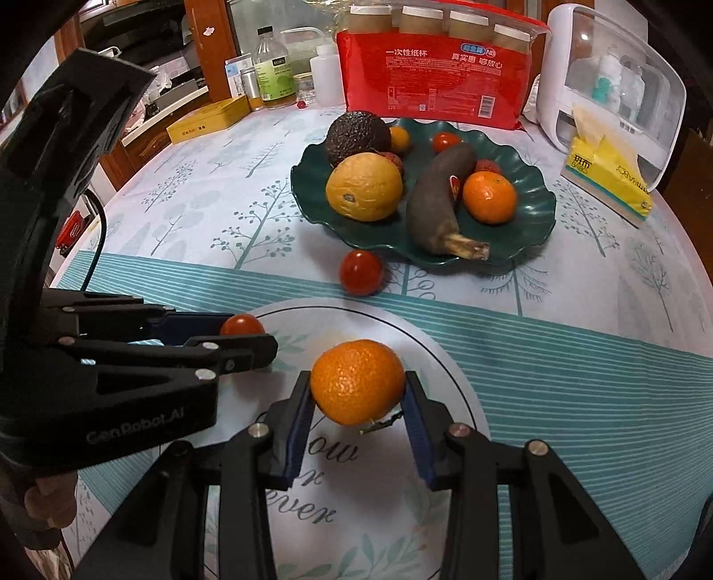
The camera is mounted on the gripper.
Query: Assuming identical actual sizes, which would cover fewer pixels: the mandarin at column 357, row 382 or the avocado? Return JSON.
Result: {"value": "the avocado"}
Query: To centre the yellow box at column 210, row 118 in the photo, should the camera be panned left or right? Return JSON.
Result: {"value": "left"}
Query: Which edge of the photo, left or right, is the yellow box at column 210, row 118 farther from? Return JSON.
Result: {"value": "right"}
Query: Which of the mandarin at column 357, row 382 or the blackened banana could a straight wire from the camera reach only using the longer length? Return JSON.
Result: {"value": "the blackened banana"}
